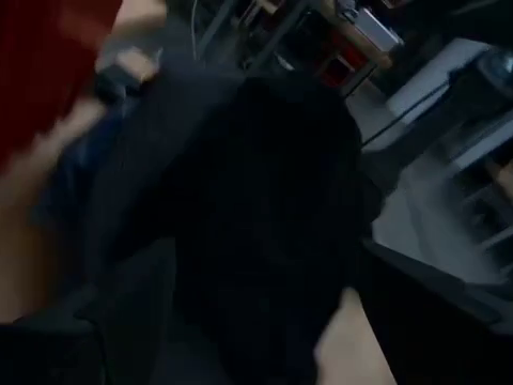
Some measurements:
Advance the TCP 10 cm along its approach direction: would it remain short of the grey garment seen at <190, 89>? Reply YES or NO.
YES
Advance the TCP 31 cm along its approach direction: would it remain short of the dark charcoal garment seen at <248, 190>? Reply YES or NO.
NO
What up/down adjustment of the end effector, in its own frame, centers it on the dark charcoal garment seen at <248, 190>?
2.5 cm down
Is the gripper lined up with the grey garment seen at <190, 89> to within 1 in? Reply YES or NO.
NO
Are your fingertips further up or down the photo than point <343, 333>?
up
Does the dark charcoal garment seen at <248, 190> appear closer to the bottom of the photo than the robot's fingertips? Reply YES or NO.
NO
